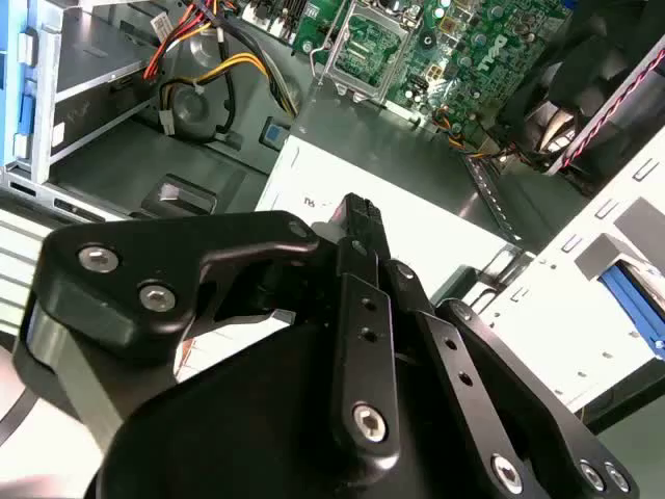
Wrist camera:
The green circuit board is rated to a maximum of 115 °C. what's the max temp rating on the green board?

The green circuit board is rated to a maximum of 115 °C.

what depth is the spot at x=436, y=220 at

Around 8.5 inches.

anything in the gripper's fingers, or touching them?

Nothing that I can see

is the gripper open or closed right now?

Looks closed

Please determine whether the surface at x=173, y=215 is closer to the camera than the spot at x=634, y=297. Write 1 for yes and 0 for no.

1

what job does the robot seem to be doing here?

It seems to be working on the inside of an opened desktop computer, maybe taking it apart or assembling it.

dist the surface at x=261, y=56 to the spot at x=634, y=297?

Around 13.7 inches.

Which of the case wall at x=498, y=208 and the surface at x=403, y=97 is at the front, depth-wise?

The case wall at x=498, y=208.

